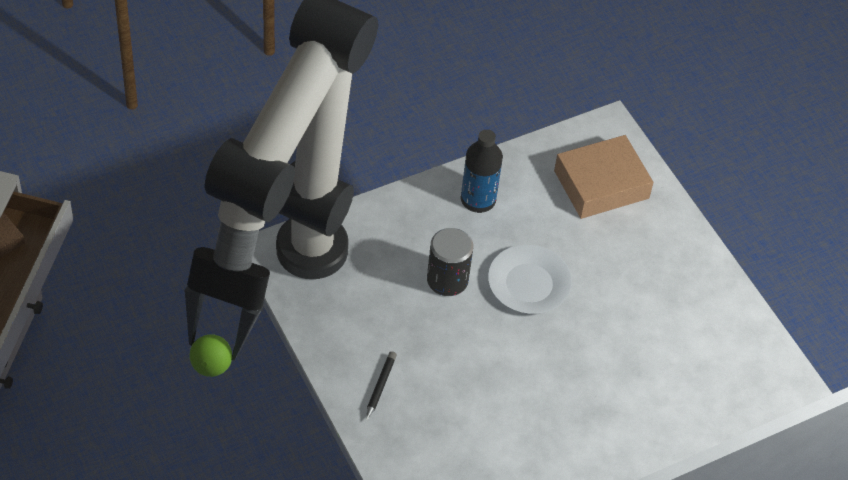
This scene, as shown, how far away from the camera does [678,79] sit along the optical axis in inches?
181.54

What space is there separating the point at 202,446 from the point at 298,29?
138.5cm

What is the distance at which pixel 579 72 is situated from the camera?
4.61 metres

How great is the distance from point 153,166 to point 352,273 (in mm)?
1291

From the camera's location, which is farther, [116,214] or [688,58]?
[688,58]

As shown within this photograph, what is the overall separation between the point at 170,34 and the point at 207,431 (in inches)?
45.77

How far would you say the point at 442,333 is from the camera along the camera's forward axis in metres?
3.13

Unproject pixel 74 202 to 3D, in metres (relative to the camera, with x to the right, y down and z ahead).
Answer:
(-0.823, -0.088, 4.269)

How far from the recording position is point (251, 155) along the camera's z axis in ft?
9.11

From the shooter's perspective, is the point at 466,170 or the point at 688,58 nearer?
the point at 466,170

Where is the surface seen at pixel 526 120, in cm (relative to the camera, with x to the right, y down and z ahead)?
(25.5, -29.7, 450.1)

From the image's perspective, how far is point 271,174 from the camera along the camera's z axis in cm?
275.6

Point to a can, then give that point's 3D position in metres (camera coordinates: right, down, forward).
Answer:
(449, 261), at (0.043, 0.037, 3.085)

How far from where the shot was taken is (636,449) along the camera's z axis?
3.02 meters

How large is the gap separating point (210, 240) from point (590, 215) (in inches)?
48.50

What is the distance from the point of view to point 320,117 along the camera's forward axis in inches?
114.31

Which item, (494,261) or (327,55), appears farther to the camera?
(494,261)

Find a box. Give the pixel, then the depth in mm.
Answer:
(603, 176), 3286 mm

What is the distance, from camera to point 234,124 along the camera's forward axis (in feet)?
14.56
